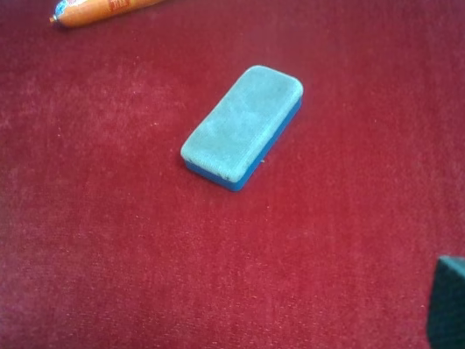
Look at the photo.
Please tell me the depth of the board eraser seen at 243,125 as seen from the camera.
The camera is 43.3 centimeters from the board eraser seen at 243,125.
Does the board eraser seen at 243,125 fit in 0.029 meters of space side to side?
No
